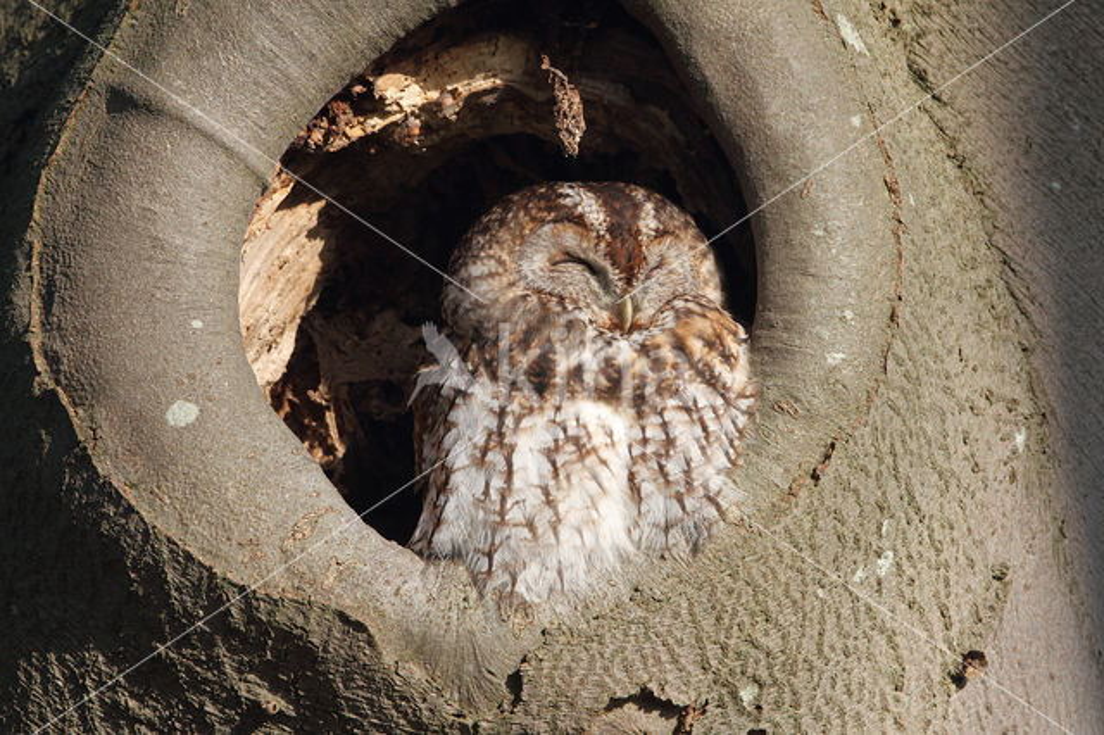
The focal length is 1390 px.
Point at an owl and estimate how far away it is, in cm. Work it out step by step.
Location: (578, 394)
Opposite edges: (530, 601), (623, 187)
Apparent span = sqrt((623 - 530)**2 + (601 - 187)**2) = 424 px
Actual span ~ 21.0 cm
Depth = focal length * actual span / apparent span = 1390 * 21.0 / 424 = 68.8 cm
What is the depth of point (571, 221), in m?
0.768
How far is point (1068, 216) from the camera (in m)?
0.666
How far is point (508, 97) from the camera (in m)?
0.702
